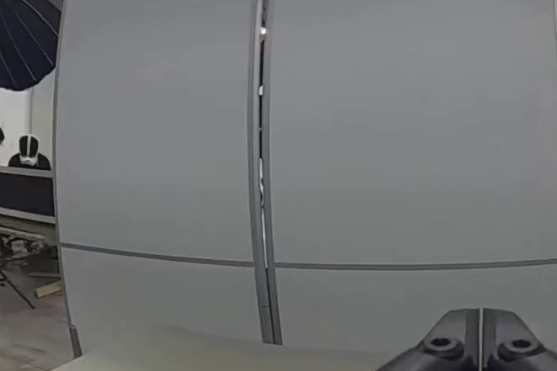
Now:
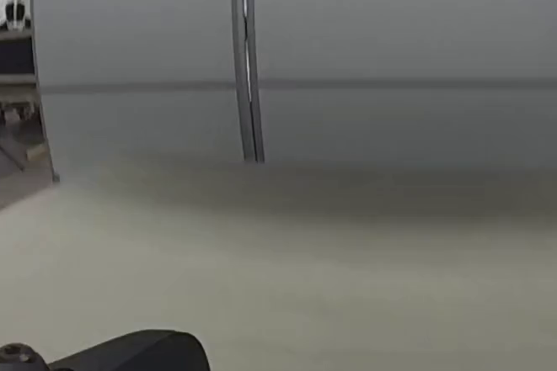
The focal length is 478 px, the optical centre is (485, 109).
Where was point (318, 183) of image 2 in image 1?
[338, 365]
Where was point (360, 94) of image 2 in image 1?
[371, 272]
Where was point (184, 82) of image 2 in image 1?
[202, 252]
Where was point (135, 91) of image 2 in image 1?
[154, 256]
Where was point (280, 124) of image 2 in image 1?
[295, 298]
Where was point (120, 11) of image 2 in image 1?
[141, 179]
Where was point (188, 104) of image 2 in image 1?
[206, 274]
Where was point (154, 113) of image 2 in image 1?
[173, 279]
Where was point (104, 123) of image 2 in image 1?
[122, 281]
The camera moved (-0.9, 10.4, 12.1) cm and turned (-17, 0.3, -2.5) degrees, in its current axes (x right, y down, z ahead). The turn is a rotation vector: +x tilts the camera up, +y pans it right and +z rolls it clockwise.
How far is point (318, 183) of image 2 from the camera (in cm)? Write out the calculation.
Same point in image 1: (338, 365)
Lens distortion: too large to triangulate
Depth by eye ≈ 90.7 cm
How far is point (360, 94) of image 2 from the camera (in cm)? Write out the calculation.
Same point in image 1: (371, 272)
Lens distortion: too large to triangulate
Depth by eye ≈ 136.7 cm
